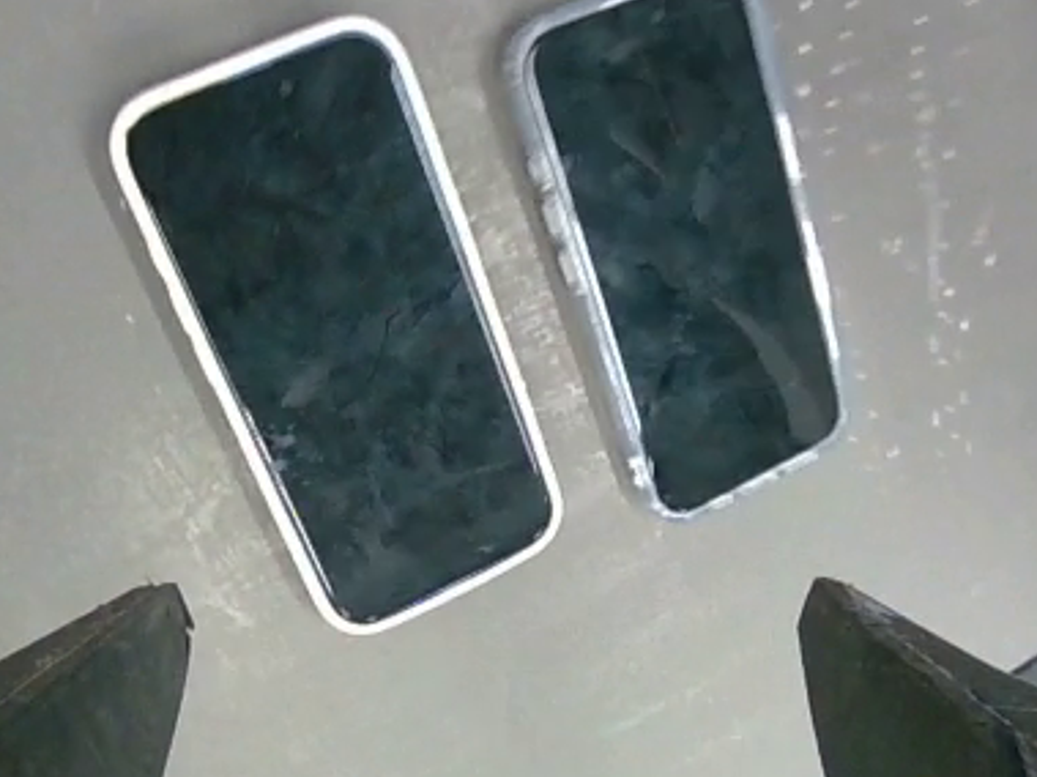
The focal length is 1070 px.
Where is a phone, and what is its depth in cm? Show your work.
Pixel: (288, 192)
Edges: (238, 54), (448, 598)
Size in the image = √((448 − 238)² + (598 − 54)²) = 583 px
Actual size ≈ 15.2 cm
Distance from the camera = focal length × actual size / size in the image = 1070 × 15.2 / 583 = 27.9 cm
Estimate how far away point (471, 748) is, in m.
0.333
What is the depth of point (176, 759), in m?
0.300
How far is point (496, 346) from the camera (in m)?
0.291
